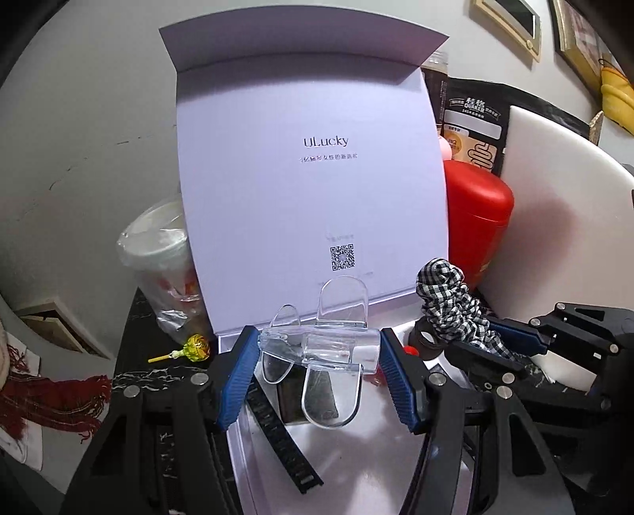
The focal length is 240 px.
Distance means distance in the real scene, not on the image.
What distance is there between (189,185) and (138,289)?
0.245 m

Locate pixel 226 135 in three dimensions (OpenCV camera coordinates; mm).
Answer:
(-65, -96, 148)

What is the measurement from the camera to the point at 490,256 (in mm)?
217

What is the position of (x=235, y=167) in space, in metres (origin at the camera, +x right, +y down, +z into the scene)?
(-0.057, -0.071, 0.156)

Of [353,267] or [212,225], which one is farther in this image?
[353,267]

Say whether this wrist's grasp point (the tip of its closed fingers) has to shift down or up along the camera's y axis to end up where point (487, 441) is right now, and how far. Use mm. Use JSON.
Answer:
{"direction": "down", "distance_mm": 20}

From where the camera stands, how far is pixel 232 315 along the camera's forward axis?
0.591 ft

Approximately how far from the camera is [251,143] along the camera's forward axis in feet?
0.504

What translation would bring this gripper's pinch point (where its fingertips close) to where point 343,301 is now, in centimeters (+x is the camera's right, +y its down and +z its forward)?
(2.3, -0.8, 6.7)

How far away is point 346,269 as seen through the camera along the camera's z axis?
0.629ft

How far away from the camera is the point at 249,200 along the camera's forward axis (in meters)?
0.163

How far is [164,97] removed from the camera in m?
0.226

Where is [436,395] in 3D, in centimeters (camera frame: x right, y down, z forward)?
(4.1, 4.3, 6.6)

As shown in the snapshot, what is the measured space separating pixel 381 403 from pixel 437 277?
13.0cm

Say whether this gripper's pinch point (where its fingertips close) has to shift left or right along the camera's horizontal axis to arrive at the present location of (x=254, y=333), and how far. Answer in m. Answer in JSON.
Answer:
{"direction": "left", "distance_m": 0.029}

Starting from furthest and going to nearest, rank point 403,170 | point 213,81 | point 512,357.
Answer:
point 403,170, point 213,81, point 512,357

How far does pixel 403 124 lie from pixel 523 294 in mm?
230

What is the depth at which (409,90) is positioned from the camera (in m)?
0.167

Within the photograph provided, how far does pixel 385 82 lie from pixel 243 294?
0.713 ft

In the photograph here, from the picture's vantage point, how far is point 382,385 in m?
0.202

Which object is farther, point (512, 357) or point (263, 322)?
point (263, 322)

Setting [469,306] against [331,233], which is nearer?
[469,306]

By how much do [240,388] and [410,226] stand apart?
0.584 ft

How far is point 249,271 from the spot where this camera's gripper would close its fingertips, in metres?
0.074

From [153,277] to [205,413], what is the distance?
0.154 metres

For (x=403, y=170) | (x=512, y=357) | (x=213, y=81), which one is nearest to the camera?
(x=512, y=357)

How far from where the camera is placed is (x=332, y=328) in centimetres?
11.1
